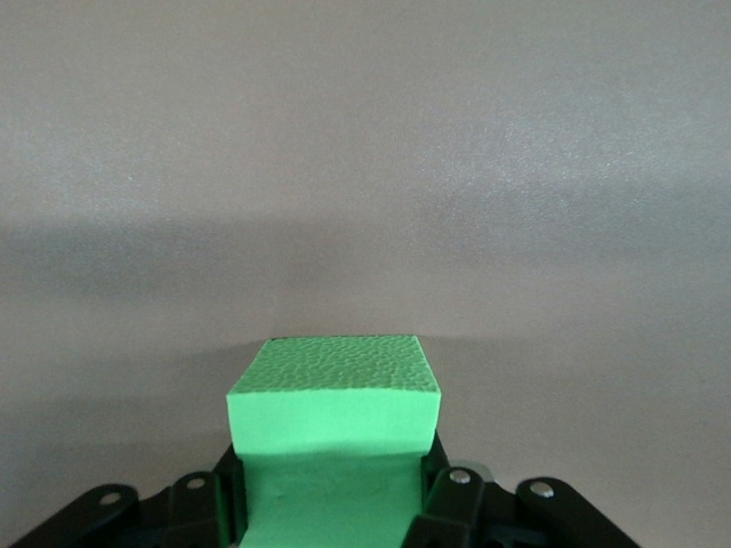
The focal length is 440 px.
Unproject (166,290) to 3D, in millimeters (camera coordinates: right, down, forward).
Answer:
(-81, 6, 176)

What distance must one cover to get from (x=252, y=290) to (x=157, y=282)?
0.038m

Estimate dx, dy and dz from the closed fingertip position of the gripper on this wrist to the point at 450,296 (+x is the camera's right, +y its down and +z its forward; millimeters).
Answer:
(44, -51, 16)

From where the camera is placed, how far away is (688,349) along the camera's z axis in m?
0.185

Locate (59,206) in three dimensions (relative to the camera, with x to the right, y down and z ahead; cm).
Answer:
(-12.0, -2.7, 17.1)

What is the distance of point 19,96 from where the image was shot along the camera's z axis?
0.165 m

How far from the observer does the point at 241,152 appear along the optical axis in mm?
169

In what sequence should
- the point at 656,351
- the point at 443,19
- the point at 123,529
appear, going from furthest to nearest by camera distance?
the point at 656,351 → the point at 443,19 → the point at 123,529

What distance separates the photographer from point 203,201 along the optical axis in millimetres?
172

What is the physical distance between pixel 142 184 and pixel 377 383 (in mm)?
120

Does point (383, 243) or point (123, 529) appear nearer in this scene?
point (123, 529)

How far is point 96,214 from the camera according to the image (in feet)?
0.563

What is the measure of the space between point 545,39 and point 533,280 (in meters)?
0.092

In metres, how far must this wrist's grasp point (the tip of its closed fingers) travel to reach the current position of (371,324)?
0.045

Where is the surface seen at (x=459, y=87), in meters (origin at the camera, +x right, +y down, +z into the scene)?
(0.035, -0.072, 0.168)

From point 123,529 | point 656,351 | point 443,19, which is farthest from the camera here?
point 656,351

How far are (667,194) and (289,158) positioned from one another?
5.95 inches

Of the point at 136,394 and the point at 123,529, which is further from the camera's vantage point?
the point at 136,394

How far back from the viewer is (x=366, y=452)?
126mm

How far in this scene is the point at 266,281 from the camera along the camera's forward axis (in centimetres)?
17.7

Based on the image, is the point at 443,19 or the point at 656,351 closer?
the point at 443,19

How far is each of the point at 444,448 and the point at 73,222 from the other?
0.581ft

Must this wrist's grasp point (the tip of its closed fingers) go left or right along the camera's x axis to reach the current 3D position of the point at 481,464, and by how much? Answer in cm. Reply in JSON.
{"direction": "right", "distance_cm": 6.0}

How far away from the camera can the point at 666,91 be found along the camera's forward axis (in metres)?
0.170

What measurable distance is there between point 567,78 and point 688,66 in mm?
47

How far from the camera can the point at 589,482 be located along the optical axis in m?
0.193

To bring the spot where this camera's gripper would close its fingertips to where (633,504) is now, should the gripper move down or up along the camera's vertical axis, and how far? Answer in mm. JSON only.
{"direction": "down", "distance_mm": 42}
